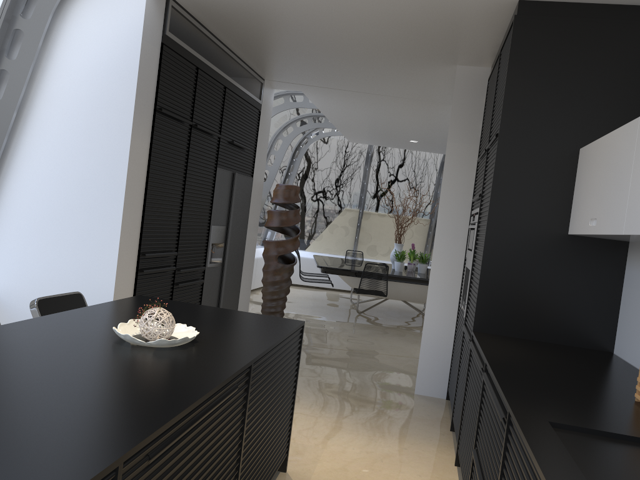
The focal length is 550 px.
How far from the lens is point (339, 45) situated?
4672 millimetres

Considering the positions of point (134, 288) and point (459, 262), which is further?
point (459, 262)

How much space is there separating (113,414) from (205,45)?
435 centimetres

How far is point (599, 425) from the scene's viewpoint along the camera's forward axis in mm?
1853

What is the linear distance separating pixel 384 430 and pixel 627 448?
237 centimetres

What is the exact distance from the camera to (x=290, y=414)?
3.06 m

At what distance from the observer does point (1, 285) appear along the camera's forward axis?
399cm

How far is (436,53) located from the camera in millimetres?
4560

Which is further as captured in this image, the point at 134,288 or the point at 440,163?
the point at 440,163

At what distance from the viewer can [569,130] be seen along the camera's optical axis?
10.9 feet

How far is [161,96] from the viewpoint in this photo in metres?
4.07

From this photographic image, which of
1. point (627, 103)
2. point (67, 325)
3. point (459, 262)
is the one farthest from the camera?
point (459, 262)

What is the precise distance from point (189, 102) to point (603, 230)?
10.6ft

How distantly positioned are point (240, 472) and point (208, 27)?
3658 mm

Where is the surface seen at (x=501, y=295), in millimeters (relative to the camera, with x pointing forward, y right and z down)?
(3402, 1114, 343)

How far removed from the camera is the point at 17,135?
13.0 feet

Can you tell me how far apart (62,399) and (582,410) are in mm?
1728

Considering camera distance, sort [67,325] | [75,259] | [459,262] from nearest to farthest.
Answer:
[67,325] < [75,259] < [459,262]

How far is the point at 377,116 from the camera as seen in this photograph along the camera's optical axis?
745 centimetres

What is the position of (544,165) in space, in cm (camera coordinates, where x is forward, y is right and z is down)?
(335, 136, -45)

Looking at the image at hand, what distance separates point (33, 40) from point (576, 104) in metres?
3.58

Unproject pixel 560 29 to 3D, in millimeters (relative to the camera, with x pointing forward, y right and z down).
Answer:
(3319, 1443, -1259)
